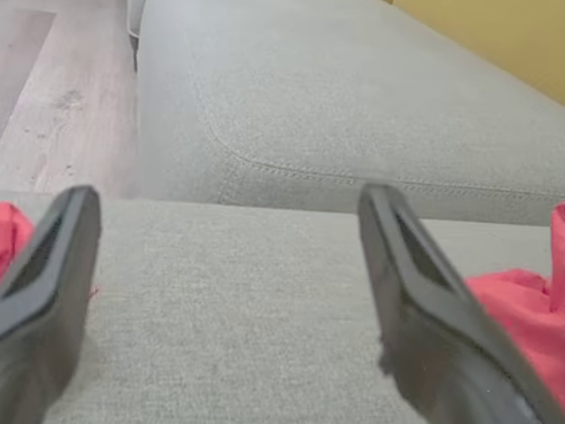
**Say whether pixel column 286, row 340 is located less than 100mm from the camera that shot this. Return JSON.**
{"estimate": false}

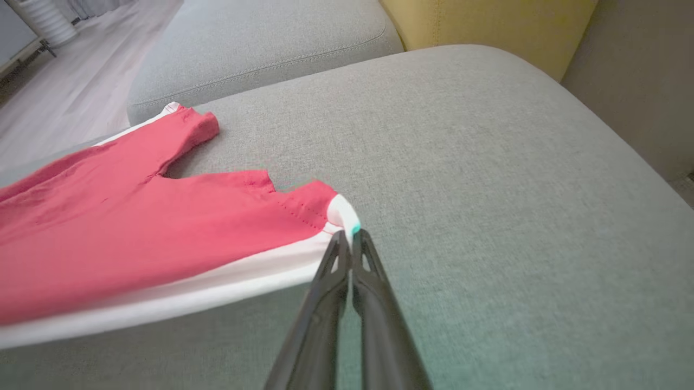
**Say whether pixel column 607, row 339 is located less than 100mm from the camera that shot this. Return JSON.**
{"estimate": false}

